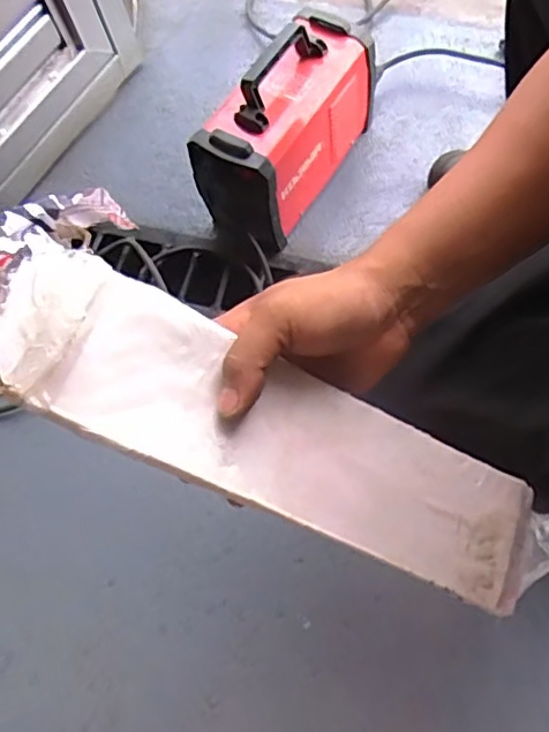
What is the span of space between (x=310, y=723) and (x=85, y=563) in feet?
0.97

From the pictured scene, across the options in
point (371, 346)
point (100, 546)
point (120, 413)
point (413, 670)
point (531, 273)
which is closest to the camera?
point (120, 413)

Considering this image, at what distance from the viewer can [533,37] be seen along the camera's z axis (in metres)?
0.58

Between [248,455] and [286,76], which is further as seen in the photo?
[286,76]

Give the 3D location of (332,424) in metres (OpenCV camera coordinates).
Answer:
(0.034, 0.032, 0.381)

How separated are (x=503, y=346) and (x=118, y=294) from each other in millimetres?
268

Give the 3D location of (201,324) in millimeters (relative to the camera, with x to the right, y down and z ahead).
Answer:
(-40, -24, 361)

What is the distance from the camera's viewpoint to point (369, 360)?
38.4 centimetres

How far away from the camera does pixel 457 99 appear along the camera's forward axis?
0.98 metres

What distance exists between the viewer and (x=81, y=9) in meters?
0.89

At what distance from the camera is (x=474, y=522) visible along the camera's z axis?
40.0 cm

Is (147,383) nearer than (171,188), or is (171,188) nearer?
(147,383)

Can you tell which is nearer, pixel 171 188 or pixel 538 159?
pixel 538 159

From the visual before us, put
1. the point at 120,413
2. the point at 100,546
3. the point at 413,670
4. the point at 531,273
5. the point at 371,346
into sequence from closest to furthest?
the point at 120,413 → the point at 371,346 → the point at 531,273 → the point at 413,670 → the point at 100,546

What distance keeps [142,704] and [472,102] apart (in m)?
0.92

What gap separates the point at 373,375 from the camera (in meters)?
0.39

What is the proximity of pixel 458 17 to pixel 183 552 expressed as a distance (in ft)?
3.13

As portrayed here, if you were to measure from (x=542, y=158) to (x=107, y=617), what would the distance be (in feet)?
2.17

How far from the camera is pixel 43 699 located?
749mm

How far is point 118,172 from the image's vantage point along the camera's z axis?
958mm

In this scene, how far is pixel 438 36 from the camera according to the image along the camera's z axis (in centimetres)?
103.5

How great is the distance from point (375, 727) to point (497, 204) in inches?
22.41

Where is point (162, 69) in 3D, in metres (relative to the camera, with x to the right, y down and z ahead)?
(-0.184, -0.486, 1.028)
